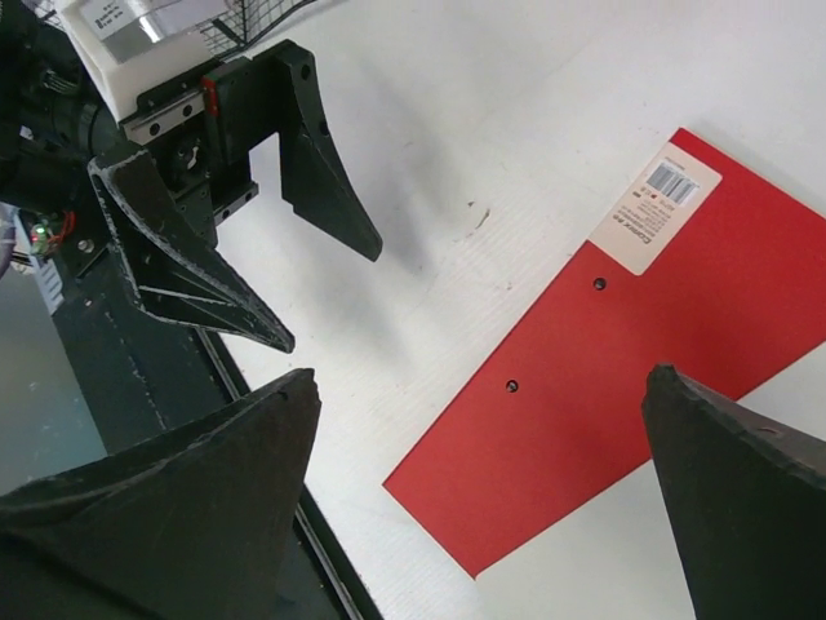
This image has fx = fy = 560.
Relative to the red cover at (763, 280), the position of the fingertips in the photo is lower.
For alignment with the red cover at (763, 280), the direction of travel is right.
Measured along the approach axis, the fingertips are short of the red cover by 14.2 cm.
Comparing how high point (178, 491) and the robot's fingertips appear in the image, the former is lower.
